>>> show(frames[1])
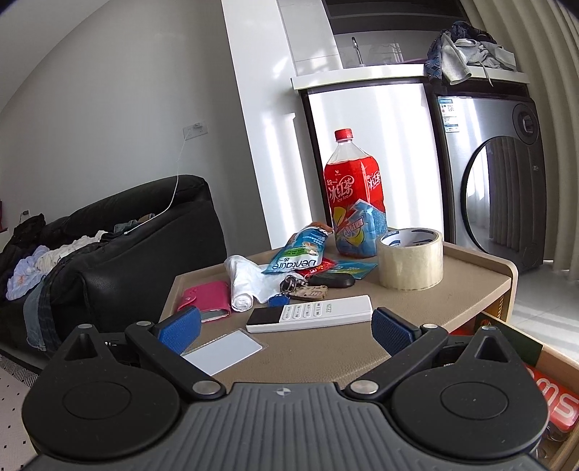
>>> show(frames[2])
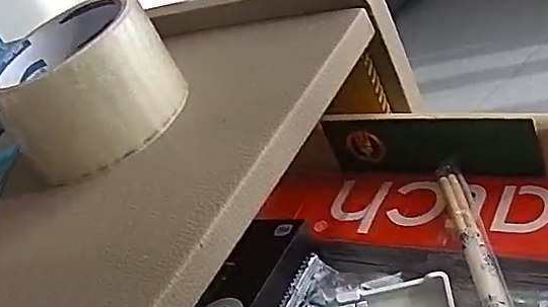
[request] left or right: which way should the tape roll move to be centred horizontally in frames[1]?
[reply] left
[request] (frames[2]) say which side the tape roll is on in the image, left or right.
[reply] left
